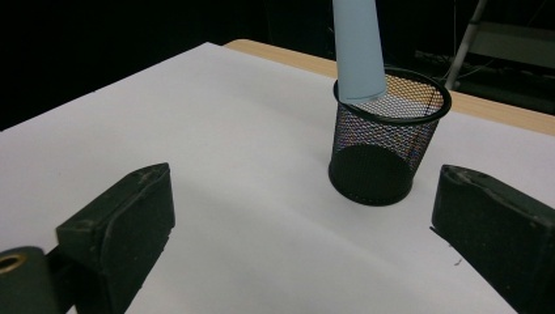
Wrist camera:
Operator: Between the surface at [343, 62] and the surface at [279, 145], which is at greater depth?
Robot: The surface at [279, 145].
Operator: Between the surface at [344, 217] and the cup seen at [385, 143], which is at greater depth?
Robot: The surface at [344, 217].
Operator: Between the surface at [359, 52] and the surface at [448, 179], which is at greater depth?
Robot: The surface at [359, 52].
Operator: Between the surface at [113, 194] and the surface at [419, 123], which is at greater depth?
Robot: The surface at [419, 123].
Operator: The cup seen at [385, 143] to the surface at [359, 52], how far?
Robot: 2.7 in.
